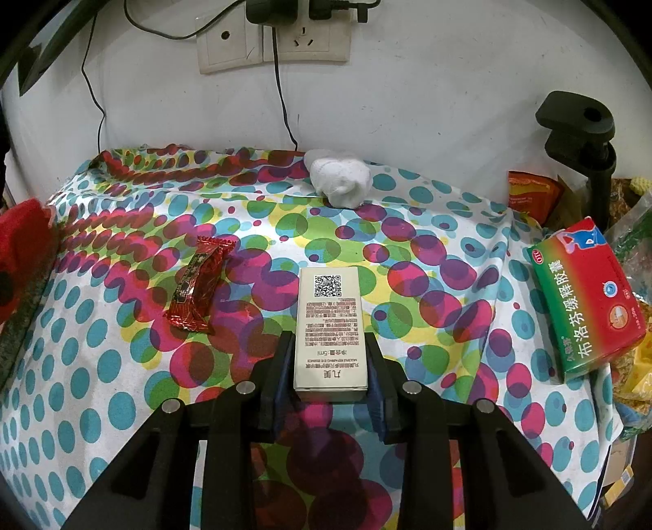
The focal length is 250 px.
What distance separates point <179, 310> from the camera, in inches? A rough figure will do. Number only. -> 5
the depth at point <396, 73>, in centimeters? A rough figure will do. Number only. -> 17
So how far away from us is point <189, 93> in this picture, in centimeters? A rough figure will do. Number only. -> 22
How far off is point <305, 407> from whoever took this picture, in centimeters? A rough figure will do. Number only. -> 11
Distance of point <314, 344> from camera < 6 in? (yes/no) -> Yes
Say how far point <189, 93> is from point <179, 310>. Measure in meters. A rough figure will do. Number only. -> 0.28
